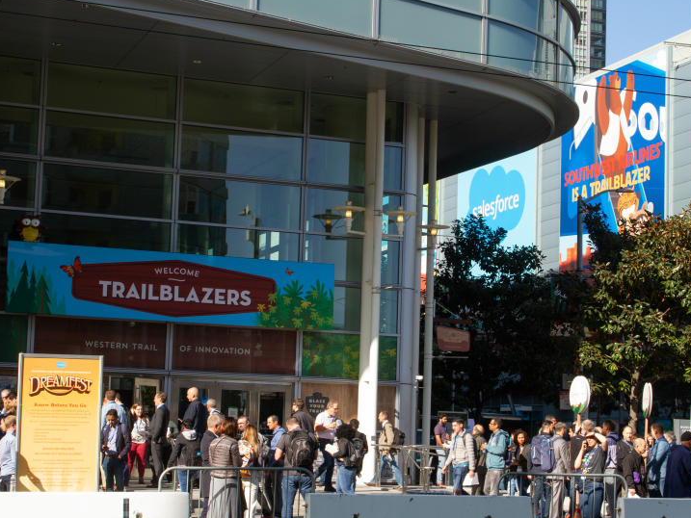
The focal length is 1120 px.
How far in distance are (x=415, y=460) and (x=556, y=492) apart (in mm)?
6656

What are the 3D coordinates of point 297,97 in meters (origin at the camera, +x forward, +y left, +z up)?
(25.20, 1.08, 3.63)

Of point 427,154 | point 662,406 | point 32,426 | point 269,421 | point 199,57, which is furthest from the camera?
point 662,406

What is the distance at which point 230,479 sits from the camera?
44.0 ft

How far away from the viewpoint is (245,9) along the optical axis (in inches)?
809

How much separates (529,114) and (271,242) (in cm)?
664

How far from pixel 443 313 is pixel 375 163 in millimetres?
14569

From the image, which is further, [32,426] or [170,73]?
[170,73]

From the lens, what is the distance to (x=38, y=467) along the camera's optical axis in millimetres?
13451

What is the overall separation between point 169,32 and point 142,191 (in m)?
4.11

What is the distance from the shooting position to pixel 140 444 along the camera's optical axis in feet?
64.0

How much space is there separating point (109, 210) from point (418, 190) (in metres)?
7.04

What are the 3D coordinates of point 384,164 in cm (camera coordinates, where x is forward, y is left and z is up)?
(2528, -87, 215)

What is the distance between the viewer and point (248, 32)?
21.1 m

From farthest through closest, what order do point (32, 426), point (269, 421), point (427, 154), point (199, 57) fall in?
point (427, 154)
point (199, 57)
point (269, 421)
point (32, 426)

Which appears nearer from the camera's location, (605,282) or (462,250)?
(605,282)

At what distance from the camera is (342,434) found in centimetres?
1616

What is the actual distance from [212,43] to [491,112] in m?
7.09

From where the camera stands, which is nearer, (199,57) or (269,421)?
(269,421)

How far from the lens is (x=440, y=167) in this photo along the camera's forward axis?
31677mm

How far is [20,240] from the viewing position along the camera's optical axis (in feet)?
75.4

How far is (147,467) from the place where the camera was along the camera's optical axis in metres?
21.3

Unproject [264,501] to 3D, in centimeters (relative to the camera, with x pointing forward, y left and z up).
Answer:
(1635, 118, -354)
